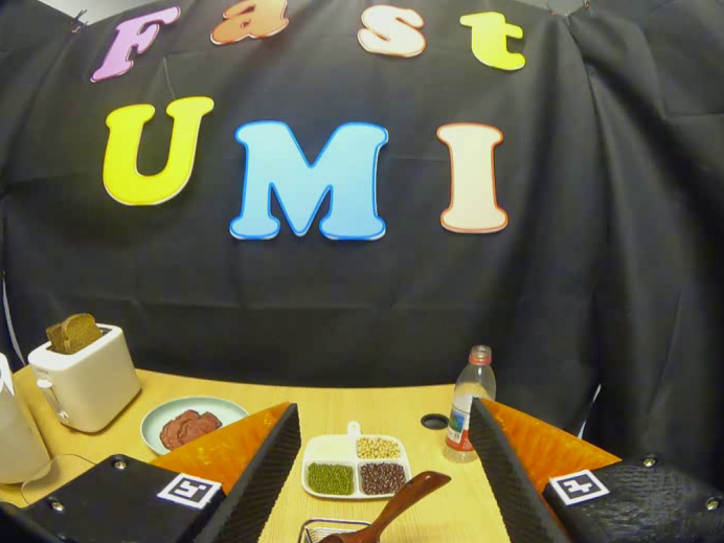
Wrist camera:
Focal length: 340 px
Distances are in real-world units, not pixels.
(1) How far does pixel (342,428) sit from pixel (544,212)? Round it. Don't use digits.
Solution: sixty-nine centimetres
(2) What depth would a depth sensor at the camera report for pixel (424,371)? Round it. Don't use digits.
Solution: seventy-six centimetres
(3) Please report the distance between the lens and pixel (649,318). Round it. Don't use digits.
Solution: forty-seven centimetres
(4) Give the depth of pixel (317,431) relative to the camera. Round it. Don't use digits.
Solution: fifty-one centimetres
(5) farther from camera: pixel (342,428) or pixel (186,307)?
Solution: pixel (186,307)
(6) Camera-to-pixel (544,212) range? Round it. Don't use digits.
Solution: seventy-one centimetres
(7) Would you say pixel (281,225) sits under 54 centimetres away from the camera? Yes or no?
Solution: no
